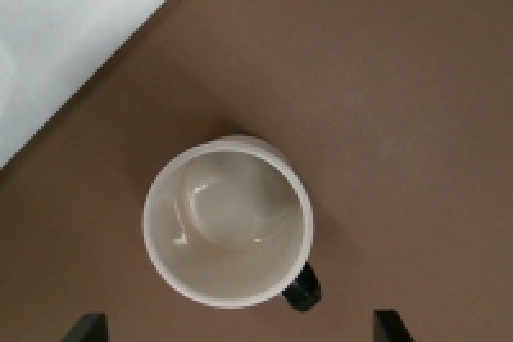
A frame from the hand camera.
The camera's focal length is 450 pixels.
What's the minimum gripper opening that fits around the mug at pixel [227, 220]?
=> 97 mm, roughly.
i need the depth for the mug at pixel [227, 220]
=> I'd estimate 334 mm.
